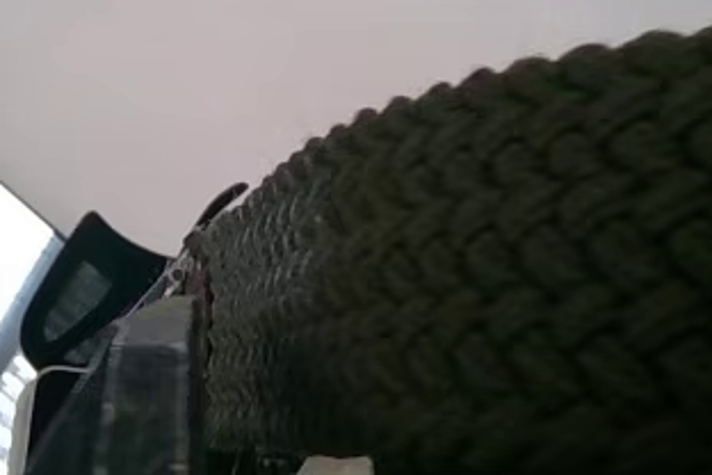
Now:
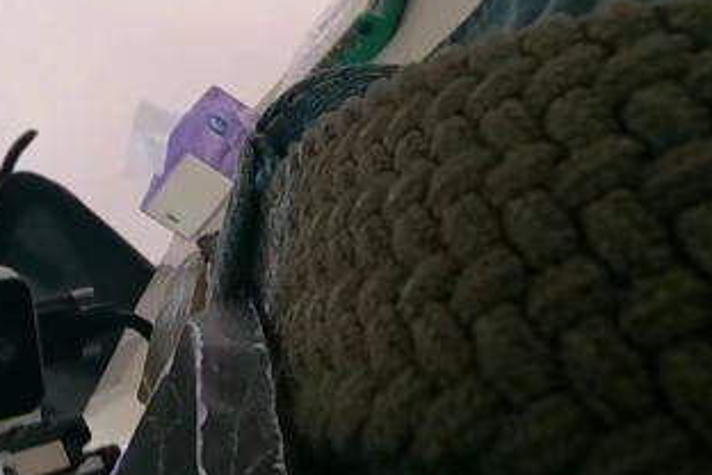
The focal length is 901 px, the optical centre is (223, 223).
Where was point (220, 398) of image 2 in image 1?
on the gripper
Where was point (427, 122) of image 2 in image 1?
on the gripper
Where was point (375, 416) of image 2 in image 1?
on the gripper
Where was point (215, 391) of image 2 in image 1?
on the gripper
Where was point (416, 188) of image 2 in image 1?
on the gripper
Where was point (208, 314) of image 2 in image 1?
on the gripper
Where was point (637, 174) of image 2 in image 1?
on the gripper
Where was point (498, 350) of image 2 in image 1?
on the gripper
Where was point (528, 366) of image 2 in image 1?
on the gripper
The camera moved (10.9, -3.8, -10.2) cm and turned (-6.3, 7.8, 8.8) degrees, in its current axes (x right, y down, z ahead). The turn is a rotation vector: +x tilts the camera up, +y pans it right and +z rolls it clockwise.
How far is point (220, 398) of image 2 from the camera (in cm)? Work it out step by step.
Match in image 1: it moves with the camera, so can't triangulate
Depth by eye ≈ 6.9 cm
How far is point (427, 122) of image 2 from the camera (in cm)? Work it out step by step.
Match in image 1: it moves with the camera, so can't triangulate
Depth by eye ≈ 6.7 cm
